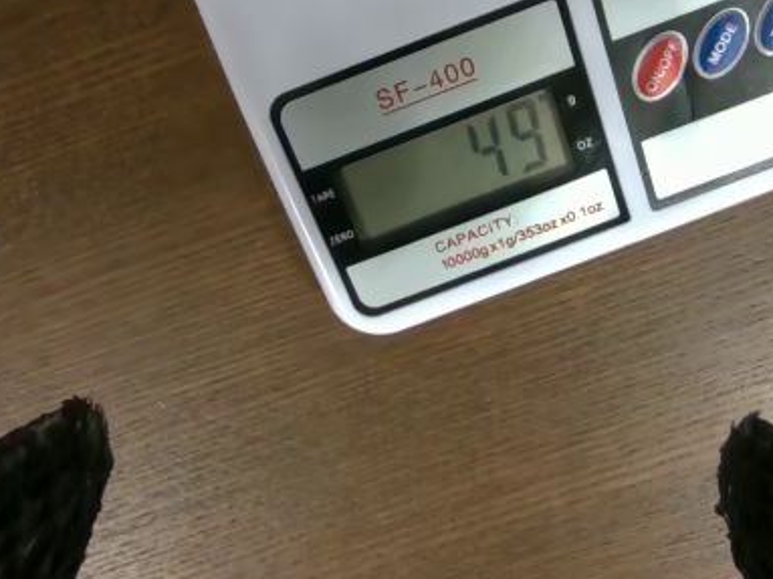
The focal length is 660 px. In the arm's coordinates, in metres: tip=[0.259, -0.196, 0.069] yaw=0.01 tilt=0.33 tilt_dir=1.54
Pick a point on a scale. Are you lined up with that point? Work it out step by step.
Scale: pixel (558, 45)
Where the gripper would land: (419, 323)
Error right in the image: about 0.030 m
Error up in the image: about 0.066 m
Image right, in the arm's axes = (cos(yaw), sin(yaw)) = (cos(0.01), sin(0.01)) = (1.000, 0.010)
Image up, in the arm's axes = (-sin(yaw), cos(yaw)) = (-0.010, 1.000)
Move = error right * image right + error up * image up = 0.030 * (1.000, 0.010) + 0.066 * (-0.010, 1.000) = (0.029, 0.066) m
Target = tip + move = (0.259, -0.196) + (0.029, 0.066) = (0.288, -0.130) m
Length of the move = sqrt(0.029^2 + 0.066^2) = 0.072 m
Lined up (within 0.02 m)? 0.072 >= 0.02, so no
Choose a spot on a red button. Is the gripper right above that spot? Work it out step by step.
Red button: pixel (660, 63)
Where the gripper would land: (419, 323)
Error right in the image: about 0.054 m
Error up in the image: about 0.062 m
Image right, in the arm's axes = (cos(yaw), sin(yaw)) = (cos(0.01), sin(0.01)) = (1.000, 0.010)
Image up, in the arm's axes = (-sin(yaw), cos(yaw)) = (-0.010, 1.000)
Move = error right * image right + error up * image up = 0.054 * (1.000, 0.010) + 0.062 * (-0.010, 1.000) = (0.053, 0.063) m
Target = tip + move = (0.259, -0.196) + (0.053, 0.063) = (0.312, -0.133) m
Length of the move = sqrt(0.053^2 + 0.063^2) = 0.082 m
Lined up (within 0.02 m)? 0.082 >= 0.02, so no
